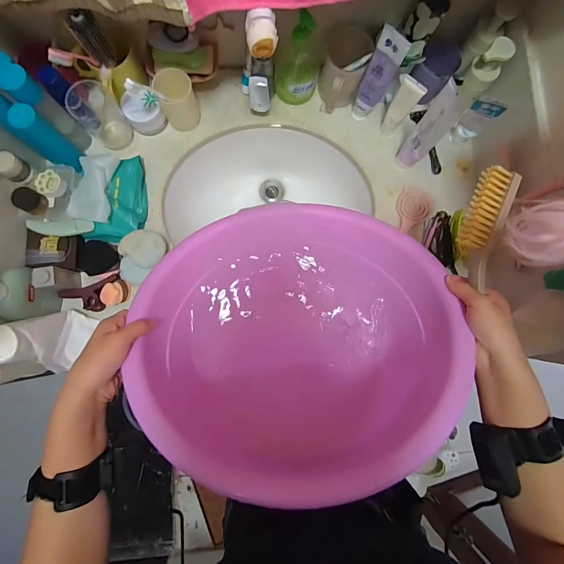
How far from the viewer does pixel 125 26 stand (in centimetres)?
54.1

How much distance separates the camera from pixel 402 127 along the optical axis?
0.653m

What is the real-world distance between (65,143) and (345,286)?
0.584 metres

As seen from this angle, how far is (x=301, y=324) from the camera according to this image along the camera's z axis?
541mm

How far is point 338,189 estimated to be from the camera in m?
0.775

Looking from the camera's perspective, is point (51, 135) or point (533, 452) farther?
point (51, 135)

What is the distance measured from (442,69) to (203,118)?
48.3cm

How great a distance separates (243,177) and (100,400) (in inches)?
23.16

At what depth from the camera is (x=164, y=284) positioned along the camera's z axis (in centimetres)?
43.3

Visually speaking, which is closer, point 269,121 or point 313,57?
point 313,57

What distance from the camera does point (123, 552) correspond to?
1.234 meters

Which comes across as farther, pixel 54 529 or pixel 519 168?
pixel 519 168

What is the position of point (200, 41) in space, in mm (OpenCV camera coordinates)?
(-147, -434, 558)

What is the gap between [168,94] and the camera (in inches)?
21.69

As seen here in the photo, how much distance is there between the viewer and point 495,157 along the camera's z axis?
0.592 meters

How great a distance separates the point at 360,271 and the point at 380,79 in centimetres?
34.7

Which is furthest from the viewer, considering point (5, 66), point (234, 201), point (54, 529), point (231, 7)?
point (234, 201)

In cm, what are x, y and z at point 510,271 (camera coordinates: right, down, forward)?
(41.8, -1.9, 56.5)

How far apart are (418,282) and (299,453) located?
0.974ft

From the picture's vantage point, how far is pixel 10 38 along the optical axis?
0.511 meters

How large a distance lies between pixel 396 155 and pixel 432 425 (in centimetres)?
53.7

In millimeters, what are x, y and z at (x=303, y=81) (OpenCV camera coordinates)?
(42, -391, 604)

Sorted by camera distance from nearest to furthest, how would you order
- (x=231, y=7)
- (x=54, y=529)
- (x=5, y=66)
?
(x=54, y=529) → (x=231, y=7) → (x=5, y=66)
